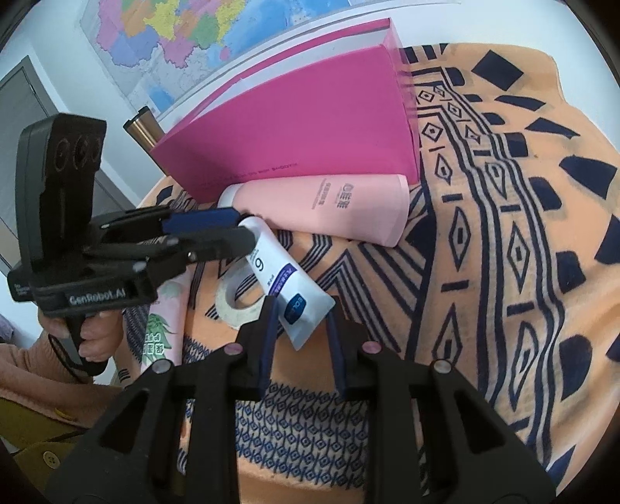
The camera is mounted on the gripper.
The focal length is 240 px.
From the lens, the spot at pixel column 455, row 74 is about 22 centimetres away.
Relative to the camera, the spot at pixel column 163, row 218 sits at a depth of 16 centimetres.
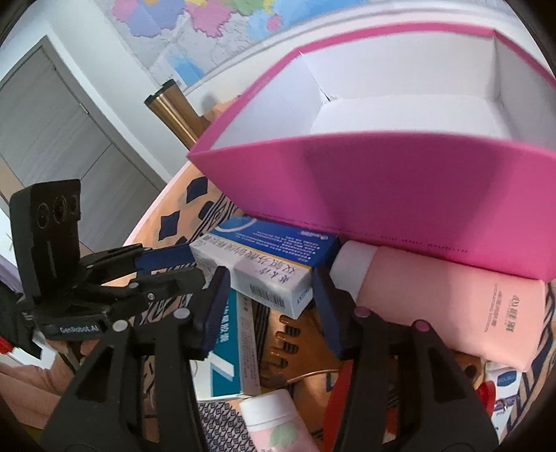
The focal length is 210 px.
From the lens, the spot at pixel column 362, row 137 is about 7 centimetres away.
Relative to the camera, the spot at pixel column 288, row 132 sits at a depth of 24 centimetres.
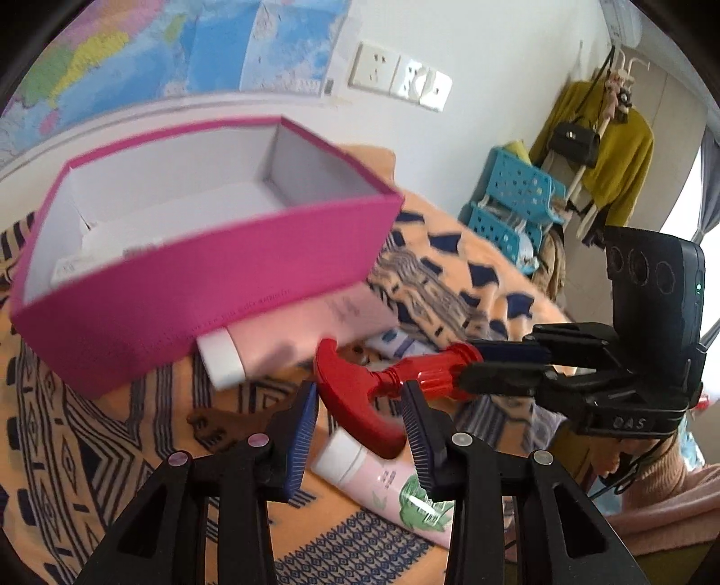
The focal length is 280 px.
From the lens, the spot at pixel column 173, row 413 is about 15 centimetres away.
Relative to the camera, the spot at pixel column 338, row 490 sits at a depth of 15 centimetres.
